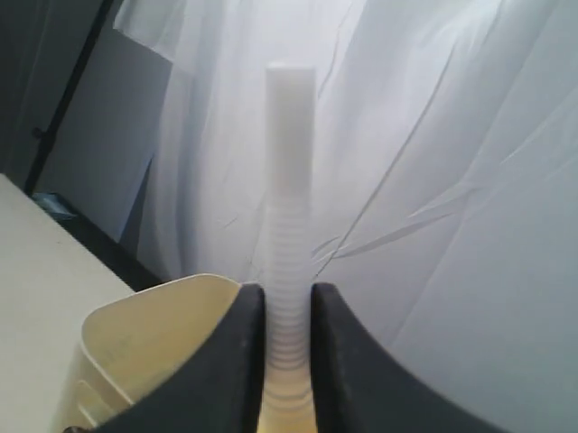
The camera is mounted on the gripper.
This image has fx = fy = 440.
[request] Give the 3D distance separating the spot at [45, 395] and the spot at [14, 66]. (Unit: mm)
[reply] 1438
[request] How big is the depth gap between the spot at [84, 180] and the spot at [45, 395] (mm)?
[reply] 783
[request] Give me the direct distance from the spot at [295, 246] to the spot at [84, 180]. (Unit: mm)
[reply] 1323
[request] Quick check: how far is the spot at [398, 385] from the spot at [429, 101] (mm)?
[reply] 603
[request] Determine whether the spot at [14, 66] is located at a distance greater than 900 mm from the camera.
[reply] Yes
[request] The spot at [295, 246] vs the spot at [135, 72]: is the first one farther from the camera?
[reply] No
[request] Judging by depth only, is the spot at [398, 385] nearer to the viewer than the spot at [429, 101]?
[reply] Yes
